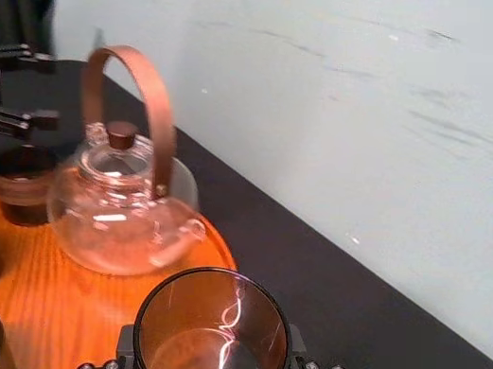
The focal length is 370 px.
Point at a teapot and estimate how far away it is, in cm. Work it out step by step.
Location: (123, 198)
Endpoints: (83, 78), (144, 272)
Size in the image = sqrt((144 - 83)^2 + (272 - 78)^2) = 203 px
Physical size ≈ 18.1 cm
Distance = focal length * physical size / size in the image = 370 * 18.1 / 203 = 33.0 cm
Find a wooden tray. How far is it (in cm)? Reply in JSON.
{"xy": [62, 311], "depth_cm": 31.1}
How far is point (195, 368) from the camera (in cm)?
19.7
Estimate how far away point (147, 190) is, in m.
0.307
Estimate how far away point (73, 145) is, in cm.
53.2
